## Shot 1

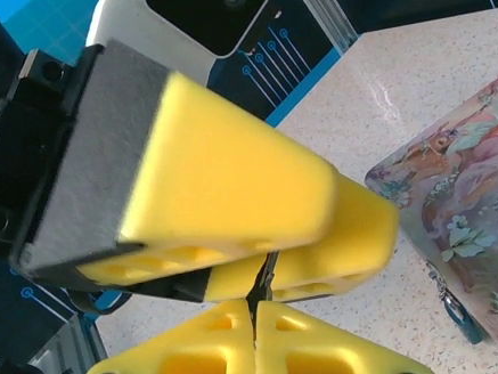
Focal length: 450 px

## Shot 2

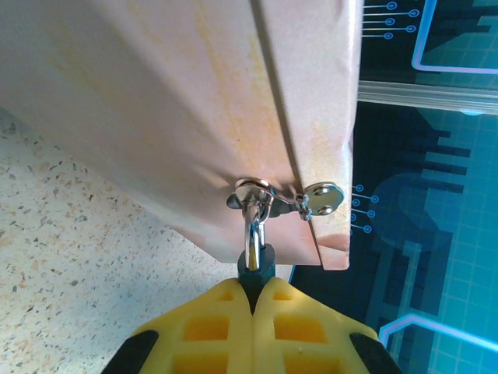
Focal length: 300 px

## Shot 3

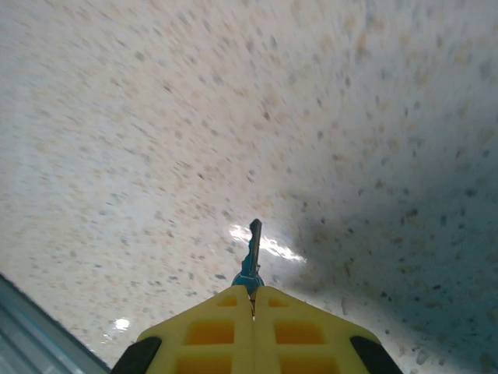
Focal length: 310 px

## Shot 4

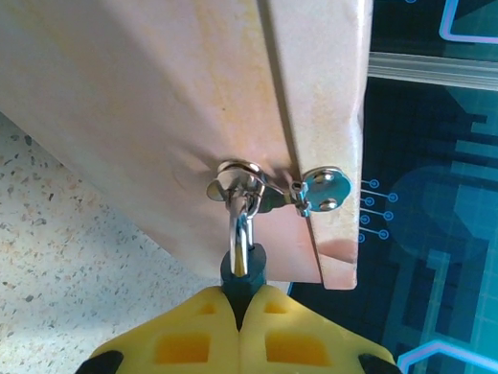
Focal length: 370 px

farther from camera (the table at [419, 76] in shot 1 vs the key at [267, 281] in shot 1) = The table
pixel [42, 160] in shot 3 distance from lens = 21 centimetres
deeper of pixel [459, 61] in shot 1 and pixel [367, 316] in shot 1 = Pixel [459, 61] in shot 1
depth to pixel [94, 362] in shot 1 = 62 centimetres
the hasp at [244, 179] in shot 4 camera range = 10 centimetres
